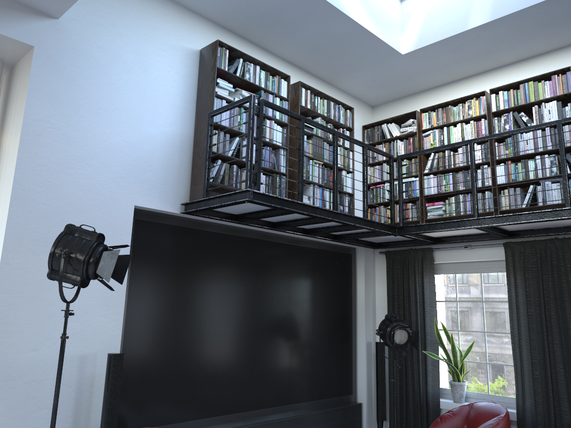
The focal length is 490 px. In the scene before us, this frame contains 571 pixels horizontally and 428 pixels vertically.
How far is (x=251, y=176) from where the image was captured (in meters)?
4.04

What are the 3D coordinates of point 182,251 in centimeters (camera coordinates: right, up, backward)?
(-98, -54, -470)

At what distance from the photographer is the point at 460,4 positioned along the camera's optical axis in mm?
5361

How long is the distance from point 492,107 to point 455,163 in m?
0.74

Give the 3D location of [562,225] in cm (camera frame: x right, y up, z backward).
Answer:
(286, -32, -509)

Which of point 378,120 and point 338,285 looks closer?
point 338,285

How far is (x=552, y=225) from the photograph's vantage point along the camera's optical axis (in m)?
5.10

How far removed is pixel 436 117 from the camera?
244 inches

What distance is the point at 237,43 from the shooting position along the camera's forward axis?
5.45m

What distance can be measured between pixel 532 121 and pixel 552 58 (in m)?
0.78

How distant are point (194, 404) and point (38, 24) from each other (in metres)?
3.52

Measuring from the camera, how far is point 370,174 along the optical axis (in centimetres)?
676

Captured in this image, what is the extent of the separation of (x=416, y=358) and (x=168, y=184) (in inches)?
143

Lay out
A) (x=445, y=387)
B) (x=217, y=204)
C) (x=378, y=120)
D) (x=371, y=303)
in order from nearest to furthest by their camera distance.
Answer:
(x=217, y=204) < (x=445, y=387) < (x=371, y=303) < (x=378, y=120)

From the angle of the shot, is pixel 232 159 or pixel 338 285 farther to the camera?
pixel 338 285

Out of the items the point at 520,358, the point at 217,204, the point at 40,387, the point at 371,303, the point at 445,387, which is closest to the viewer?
the point at 40,387

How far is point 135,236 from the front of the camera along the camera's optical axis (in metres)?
4.37

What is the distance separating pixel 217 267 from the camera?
497 cm

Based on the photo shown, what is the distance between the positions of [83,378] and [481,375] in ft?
14.0

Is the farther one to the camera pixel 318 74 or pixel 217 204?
pixel 318 74

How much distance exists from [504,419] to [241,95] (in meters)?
4.05

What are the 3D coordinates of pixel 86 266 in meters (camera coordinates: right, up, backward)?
(-1.26, -0.46, -3.11)

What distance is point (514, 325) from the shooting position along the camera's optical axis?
528 cm
